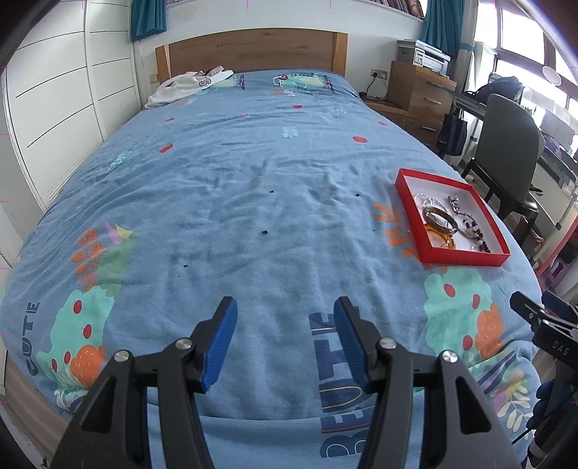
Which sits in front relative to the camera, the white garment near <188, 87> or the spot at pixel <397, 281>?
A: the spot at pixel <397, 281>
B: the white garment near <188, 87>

A

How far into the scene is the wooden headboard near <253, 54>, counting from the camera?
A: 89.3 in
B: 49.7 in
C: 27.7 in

B

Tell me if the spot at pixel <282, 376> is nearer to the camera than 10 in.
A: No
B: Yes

B

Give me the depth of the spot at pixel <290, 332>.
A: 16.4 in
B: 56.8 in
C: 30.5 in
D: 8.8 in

D

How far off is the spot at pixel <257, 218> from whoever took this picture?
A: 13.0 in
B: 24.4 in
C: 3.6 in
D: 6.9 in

A

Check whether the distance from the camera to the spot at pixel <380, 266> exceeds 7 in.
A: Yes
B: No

A

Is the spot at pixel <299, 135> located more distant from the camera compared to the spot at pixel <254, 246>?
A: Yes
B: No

A

